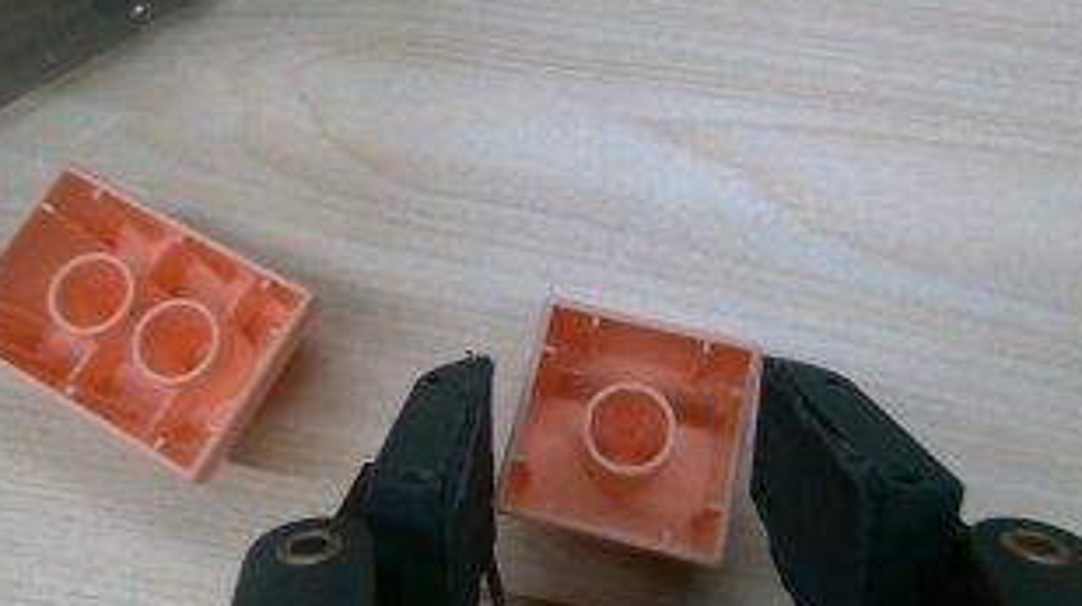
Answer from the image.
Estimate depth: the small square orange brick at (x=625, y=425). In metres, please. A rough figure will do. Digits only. 0.10
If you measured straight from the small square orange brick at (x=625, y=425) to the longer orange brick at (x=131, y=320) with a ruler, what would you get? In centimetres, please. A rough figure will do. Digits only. 8
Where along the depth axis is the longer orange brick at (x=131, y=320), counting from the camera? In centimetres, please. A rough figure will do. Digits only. 12
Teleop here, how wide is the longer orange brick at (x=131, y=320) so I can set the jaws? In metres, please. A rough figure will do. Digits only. 0.03
